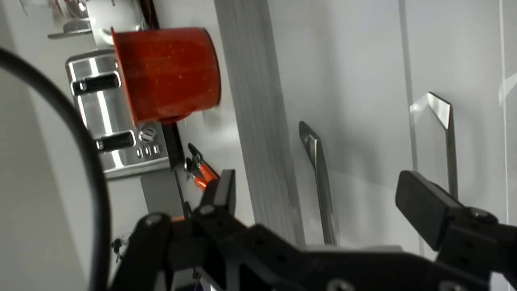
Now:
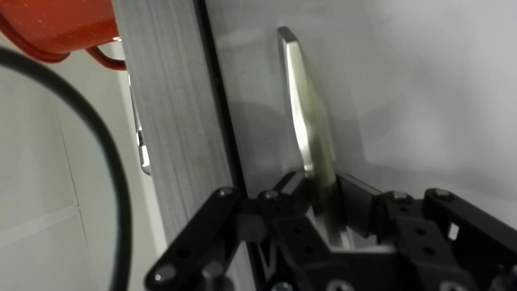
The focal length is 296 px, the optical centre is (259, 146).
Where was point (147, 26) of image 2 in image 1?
[252, 127]
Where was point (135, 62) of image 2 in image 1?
[246, 147]
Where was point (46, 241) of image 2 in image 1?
out of view
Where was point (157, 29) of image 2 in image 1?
[258, 129]
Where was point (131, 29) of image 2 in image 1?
[244, 129]
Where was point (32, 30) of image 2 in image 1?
[152, 113]
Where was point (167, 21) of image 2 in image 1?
[262, 125]
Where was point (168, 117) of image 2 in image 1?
[263, 175]
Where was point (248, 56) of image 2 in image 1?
[288, 136]
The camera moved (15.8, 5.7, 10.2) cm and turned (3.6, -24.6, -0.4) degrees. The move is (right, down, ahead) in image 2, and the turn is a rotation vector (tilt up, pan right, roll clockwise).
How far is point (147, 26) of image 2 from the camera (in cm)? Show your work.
Match in image 1: (252, 127)
Lens distortion: small
With the camera's turn undone = (252, 127) rotated by (-3.6, 24.6, 0.4) degrees = (386, 146)
Parallax in x = 386 − 147 = 239 px
Pixels from centre = 386 − 259 = 127 px
Depth = (focal length × move right − pixels from centre × move ahead) ÷ parallax = (296 × 15.8 − 127 × 10.2) ÷ 239 = (4676.8 − 1295.4) ÷ 239 = 3381.4 ÷ 239 = 14.1 cm
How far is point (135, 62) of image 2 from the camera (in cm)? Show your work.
Match in image 1: (246, 147)
Lens distortion: small
With the camera's turn undone = (246, 147) rotated by (-3.6, 24.6, 0.4) degrees = (379, 167)
Parallax in x = 379 − 135 = 244 px
Pixels from centre = 379 − 259 = 120 px
Depth = (focal length × move right − pixels from centre × move ahead) ÷ parallax = (296 × 15.8 − 120 × 10.2) ÷ 244 = (4676.8 − 1224) ÷ 244 = 3452.8 ÷ 244 = 14.2 cm
